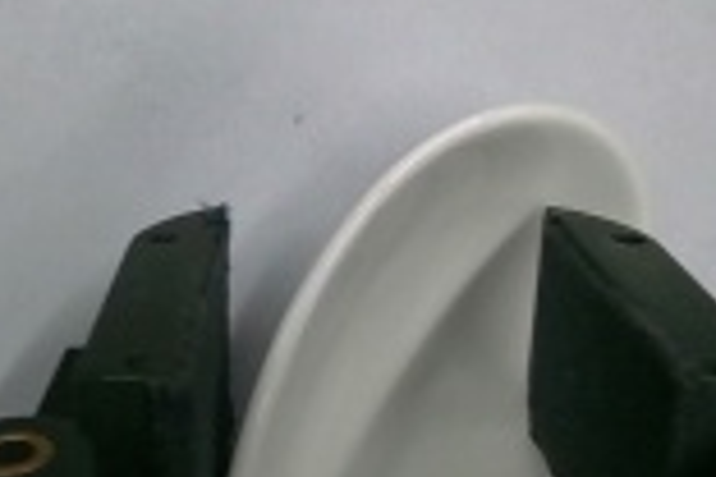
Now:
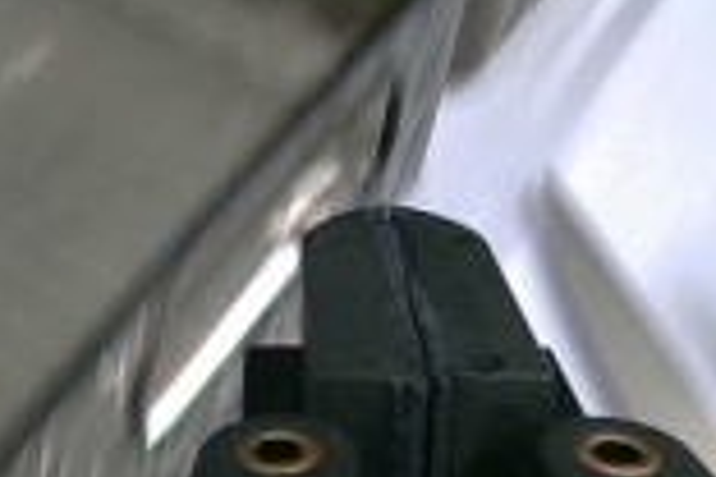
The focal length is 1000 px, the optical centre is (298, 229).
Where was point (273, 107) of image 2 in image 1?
out of view
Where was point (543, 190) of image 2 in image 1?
out of view
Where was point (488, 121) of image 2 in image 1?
out of view
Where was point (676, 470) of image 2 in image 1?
on the gripper
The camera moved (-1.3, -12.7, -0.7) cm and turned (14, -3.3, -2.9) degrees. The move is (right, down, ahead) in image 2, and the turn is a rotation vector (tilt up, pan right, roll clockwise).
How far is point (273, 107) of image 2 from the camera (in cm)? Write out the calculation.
Same point in image 1: out of view, so can't triangulate
Depth ≈ 26.3 cm
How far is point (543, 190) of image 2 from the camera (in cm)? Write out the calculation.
Same point in image 1: out of view, so can't triangulate
Depth ≈ 25.2 cm
